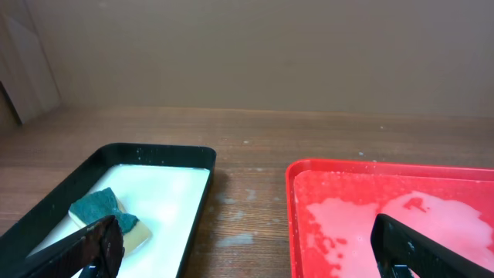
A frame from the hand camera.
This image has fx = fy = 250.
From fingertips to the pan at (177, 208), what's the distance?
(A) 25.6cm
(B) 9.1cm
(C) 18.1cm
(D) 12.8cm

(A)

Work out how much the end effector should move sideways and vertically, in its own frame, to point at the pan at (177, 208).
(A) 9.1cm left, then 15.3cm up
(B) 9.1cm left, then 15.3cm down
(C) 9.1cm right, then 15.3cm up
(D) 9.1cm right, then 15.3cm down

(B)

